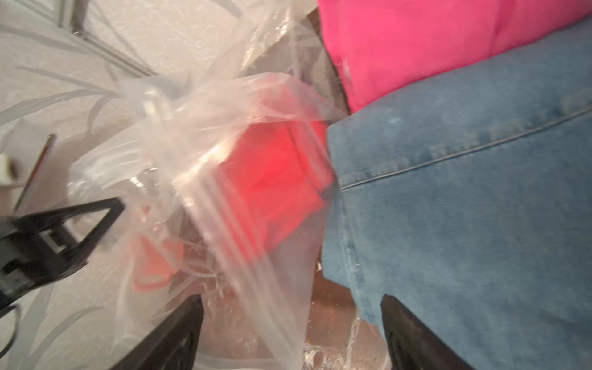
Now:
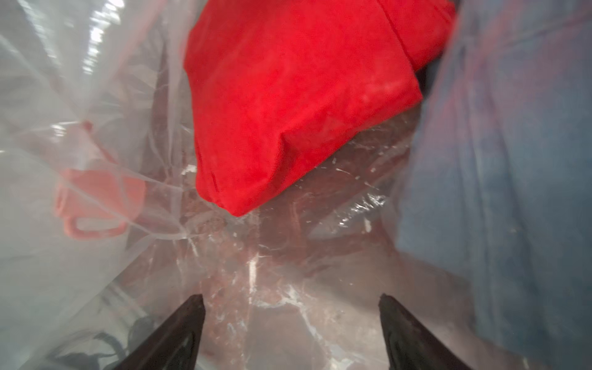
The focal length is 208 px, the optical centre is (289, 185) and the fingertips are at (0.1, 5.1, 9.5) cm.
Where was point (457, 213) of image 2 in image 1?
[340, 258]
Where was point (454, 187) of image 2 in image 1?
[338, 246]
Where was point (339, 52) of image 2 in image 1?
[289, 182]
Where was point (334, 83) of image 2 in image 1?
[288, 197]
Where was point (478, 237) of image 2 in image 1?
[347, 268]
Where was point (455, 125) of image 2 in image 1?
[336, 217]
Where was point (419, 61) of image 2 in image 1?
[320, 190]
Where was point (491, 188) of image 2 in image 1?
[349, 247]
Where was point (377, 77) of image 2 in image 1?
[305, 196]
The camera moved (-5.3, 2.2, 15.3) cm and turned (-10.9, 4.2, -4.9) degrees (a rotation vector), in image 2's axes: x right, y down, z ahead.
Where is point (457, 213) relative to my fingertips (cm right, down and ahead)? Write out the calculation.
In image 1: (340, 258)
Lens distortion: small
Without the rotation = (340, 258) rotated by (10.9, -4.2, 4.9) degrees = (318, 218)
Shift in x = 318 - 457 = -139 px
Pixels from centre = 318 - 289 = 29 px
Depth = (focal length · move right - pixels from centre · move ahead) / shift = (208 · (-5.3) - 29 · 15.3) / (-139) = (-1102.4 - 443.7) / (-139) = -1546.1 / (-139) = 11.1 cm
Right of the camera = (x - centre x) · depth / focal length = (457 - 289) · 11.1 / 208 = 9.0 cm
Down from the camera = (y - centre y) · depth / focal length = (213 - 185) · 11.1 / 208 = 1.5 cm
Offset = (right, down, depth) - fingertips = (9.0, 1.5, 11.1) - (0.1, 5.1, 9.5) = (8.9, -3.6, 1.6) cm
Between the fingers? no
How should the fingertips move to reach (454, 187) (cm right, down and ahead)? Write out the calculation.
In image 1: (338, 246)
Lens distortion: small
Without the rotation = (338, 246) rotated by (10.9, -4.2, 4.9) degrees = (317, 207)
Shift in x = 317 - 454 = -137 px
Pixels from centre = 317 - 289 = 28 px
Depth = (focal length · move right - pixels from centre · move ahead) / shift = (208 · (-5.3) - 28 · 15.3) / (-137) = (-1102.4 - 428.4) / (-137) = -1530.8 / (-137) = 11.2 cm
Right of the camera = (x - centre x) · depth / focal length = (454 - 289) · 11.2 / 208 = 8.9 cm
Down from the camera = (y - centre y) · depth / focal length = (187 - 185) · 11.2 / 208 = 0.1 cm
Offset = (right, down, depth) - fingertips = (8.9, 0.1, 11.2) - (0.1, 5.1, 9.5) = (8.8, -5.0, 1.7) cm
Between the fingers? no
